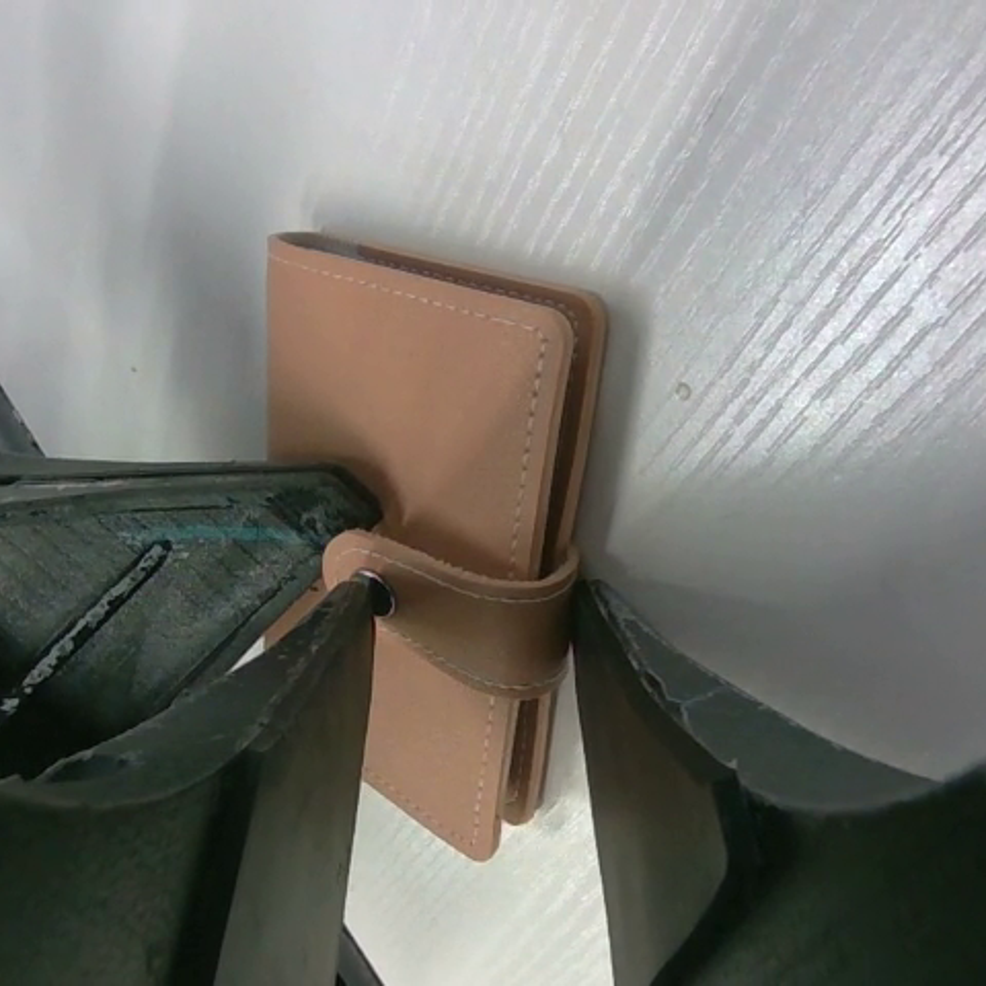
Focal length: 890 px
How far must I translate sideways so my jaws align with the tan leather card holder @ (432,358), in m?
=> Left: 0.006 metres
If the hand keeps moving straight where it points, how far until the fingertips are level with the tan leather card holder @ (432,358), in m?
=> 0.026 metres
